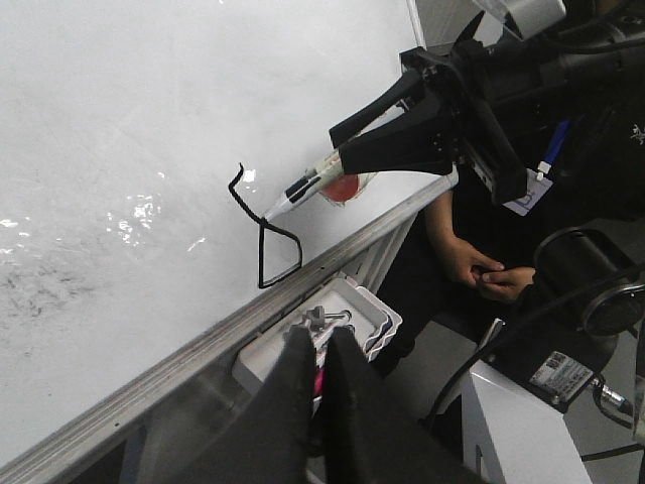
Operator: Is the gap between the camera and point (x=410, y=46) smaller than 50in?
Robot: Yes.
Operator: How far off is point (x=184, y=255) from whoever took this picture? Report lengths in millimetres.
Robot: 300mm.
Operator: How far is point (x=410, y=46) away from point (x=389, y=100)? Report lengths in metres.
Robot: 0.303m.
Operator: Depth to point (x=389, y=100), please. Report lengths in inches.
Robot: 12.6in.
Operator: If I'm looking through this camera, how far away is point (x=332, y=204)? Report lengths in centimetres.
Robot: 43.0cm.
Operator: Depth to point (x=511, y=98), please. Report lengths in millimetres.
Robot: 295mm.
